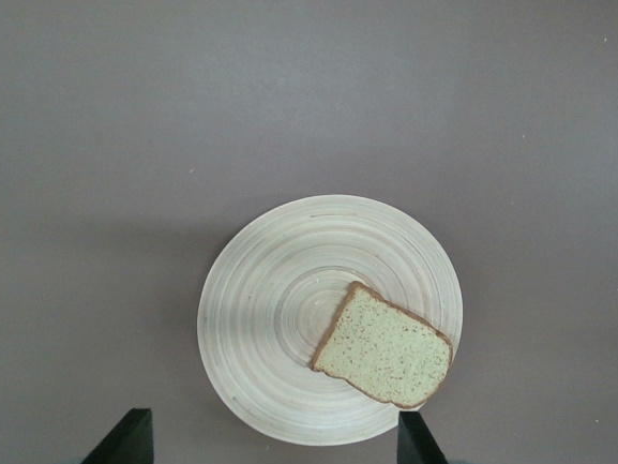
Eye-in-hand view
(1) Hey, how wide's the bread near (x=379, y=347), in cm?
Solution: 14.0 cm.
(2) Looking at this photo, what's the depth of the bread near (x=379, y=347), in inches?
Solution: 18.7 in.
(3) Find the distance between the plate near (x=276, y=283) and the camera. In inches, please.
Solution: 18.5 in.
